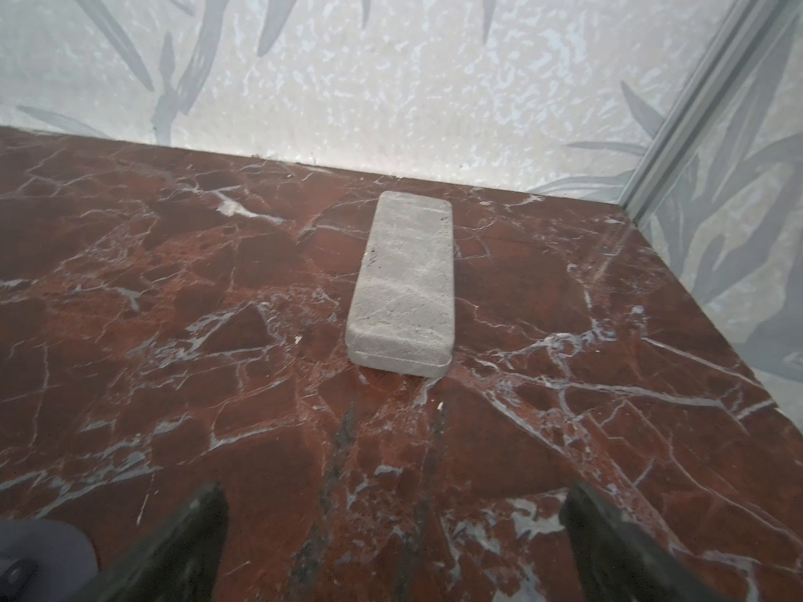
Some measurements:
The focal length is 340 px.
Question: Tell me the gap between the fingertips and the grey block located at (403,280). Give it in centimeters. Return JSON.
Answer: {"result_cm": 14.9}

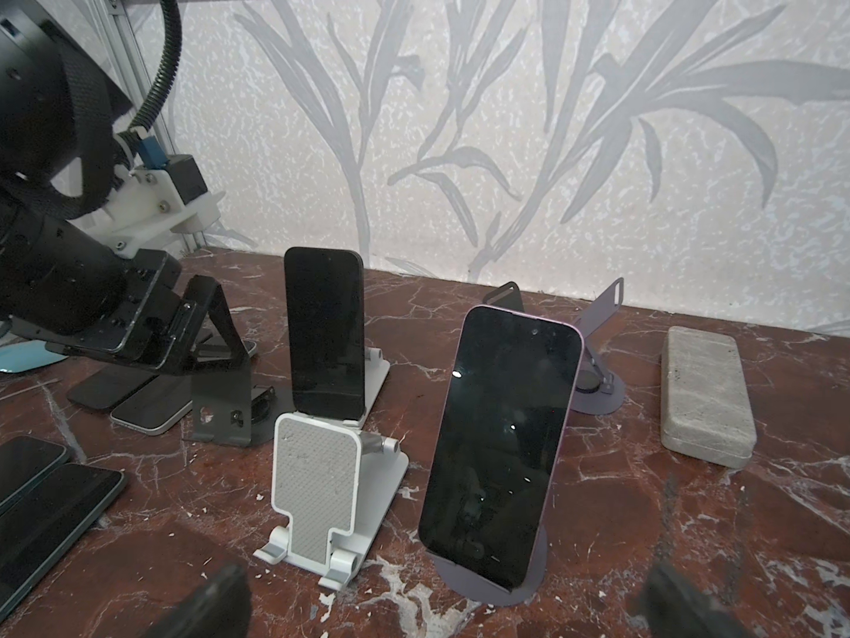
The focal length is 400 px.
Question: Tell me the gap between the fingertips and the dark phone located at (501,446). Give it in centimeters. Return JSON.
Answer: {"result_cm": 13.7}

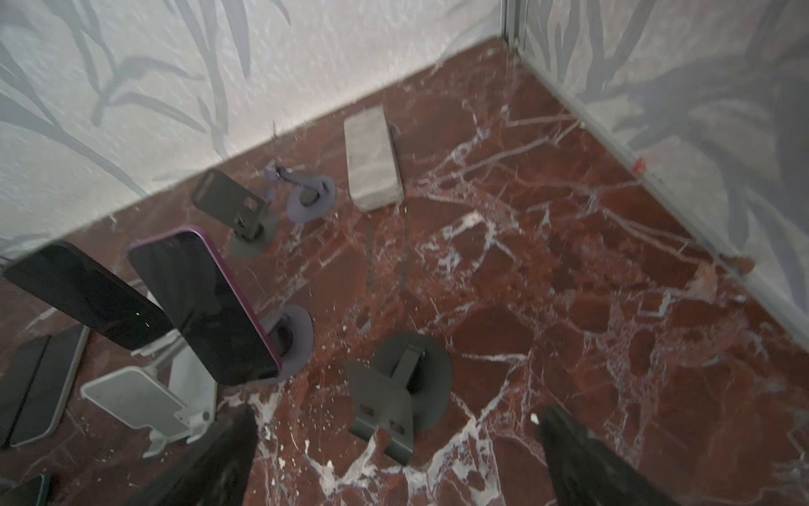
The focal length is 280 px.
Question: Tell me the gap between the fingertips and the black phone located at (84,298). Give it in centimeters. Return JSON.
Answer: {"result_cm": 41.5}

